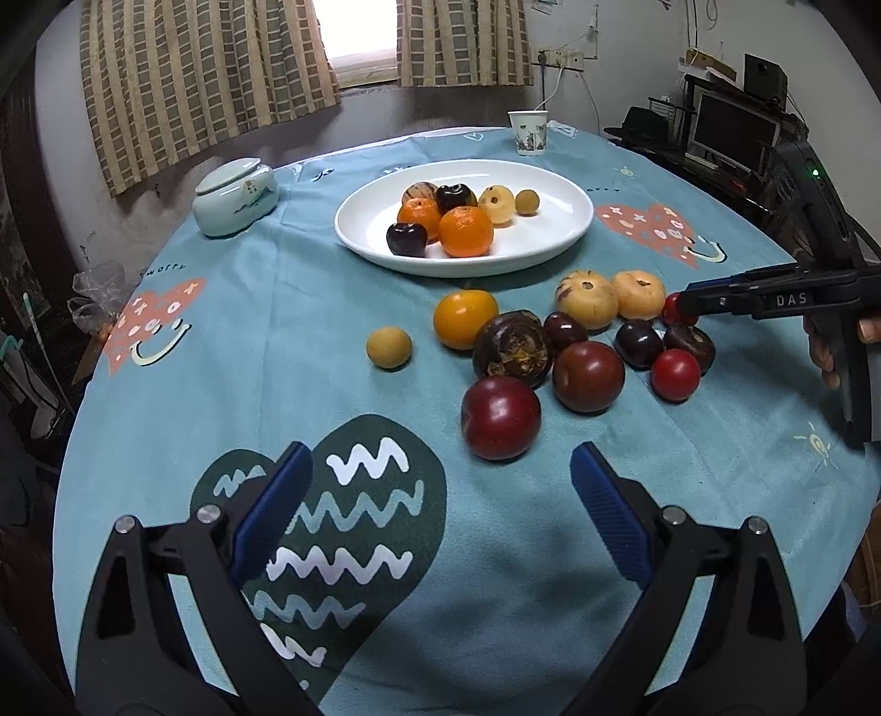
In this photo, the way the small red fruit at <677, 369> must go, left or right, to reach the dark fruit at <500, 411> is left.
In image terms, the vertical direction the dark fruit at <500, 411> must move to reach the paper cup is up.
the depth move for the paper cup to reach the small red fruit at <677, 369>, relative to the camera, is closer
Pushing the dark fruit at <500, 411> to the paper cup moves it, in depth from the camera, farther
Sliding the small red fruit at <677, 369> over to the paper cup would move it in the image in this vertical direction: up.
